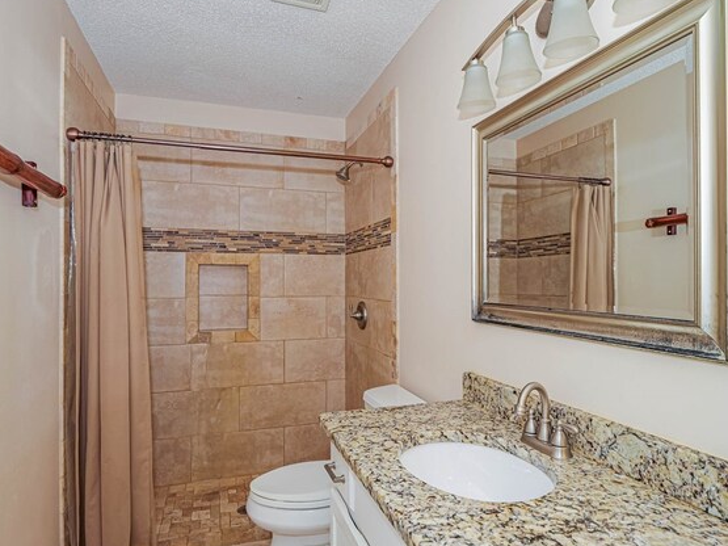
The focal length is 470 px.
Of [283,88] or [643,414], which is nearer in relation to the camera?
[643,414]

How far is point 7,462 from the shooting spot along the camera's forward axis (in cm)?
143

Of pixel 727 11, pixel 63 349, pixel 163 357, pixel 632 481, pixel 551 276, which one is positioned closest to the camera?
pixel 727 11

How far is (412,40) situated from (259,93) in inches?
43.7

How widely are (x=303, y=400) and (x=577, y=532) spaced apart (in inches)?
101

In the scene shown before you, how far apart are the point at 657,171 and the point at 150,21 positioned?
2.09m

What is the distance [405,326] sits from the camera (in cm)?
219

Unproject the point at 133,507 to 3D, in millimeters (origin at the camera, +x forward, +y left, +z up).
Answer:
(2193, 1053, -1068)

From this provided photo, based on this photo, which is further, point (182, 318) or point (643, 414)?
point (182, 318)

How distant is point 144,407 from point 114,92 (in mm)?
1878

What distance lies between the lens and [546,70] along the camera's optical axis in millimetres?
1273

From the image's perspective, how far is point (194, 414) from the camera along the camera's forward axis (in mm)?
2995

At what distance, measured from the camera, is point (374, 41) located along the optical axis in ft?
7.22

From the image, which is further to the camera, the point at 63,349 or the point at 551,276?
the point at 63,349

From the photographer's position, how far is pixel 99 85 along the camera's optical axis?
2475mm

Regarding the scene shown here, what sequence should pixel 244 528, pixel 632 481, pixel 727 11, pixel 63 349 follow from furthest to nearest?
pixel 244 528 > pixel 63 349 > pixel 632 481 > pixel 727 11

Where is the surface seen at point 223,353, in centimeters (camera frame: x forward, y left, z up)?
(304, 90, -52)

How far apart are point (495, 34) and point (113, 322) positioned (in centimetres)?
189

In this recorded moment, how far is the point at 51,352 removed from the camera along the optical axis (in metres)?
1.81

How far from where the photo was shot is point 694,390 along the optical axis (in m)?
0.88

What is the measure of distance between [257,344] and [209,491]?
0.92 metres

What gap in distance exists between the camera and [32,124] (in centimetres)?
161

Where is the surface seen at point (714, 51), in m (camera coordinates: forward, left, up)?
(0.82, -0.63, 0.40)
